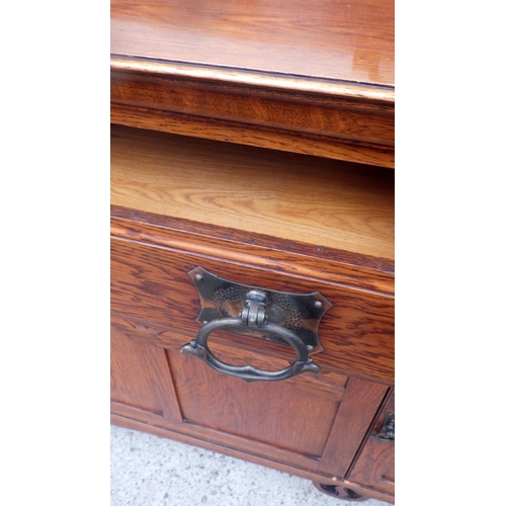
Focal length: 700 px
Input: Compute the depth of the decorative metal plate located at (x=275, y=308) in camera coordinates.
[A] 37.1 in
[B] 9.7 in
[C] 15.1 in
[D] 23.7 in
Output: D
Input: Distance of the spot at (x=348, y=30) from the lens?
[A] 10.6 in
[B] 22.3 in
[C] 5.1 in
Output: B
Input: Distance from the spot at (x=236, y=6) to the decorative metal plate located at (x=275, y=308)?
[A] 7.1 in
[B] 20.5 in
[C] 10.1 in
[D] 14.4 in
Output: C
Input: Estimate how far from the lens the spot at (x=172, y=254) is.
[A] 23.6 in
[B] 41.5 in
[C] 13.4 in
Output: A
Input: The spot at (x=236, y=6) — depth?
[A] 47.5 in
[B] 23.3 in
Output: B
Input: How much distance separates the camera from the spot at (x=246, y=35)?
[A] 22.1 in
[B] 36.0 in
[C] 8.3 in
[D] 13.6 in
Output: A
